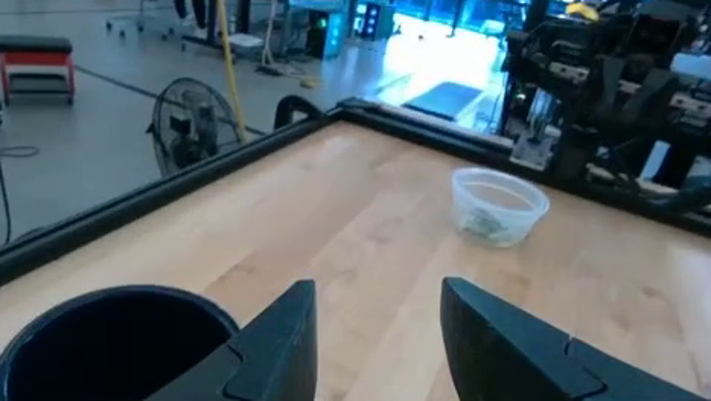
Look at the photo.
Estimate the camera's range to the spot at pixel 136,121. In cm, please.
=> 290.0 centimetres
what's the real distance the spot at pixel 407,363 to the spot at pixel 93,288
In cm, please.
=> 24.0 centimetres
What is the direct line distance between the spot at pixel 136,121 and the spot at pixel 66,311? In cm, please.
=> 298.2 centimetres
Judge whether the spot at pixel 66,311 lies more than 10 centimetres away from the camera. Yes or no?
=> yes
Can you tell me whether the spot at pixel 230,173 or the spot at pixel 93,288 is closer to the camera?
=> the spot at pixel 93,288
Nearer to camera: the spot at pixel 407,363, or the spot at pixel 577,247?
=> the spot at pixel 407,363
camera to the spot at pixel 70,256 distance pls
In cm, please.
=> 38.5 centimetres
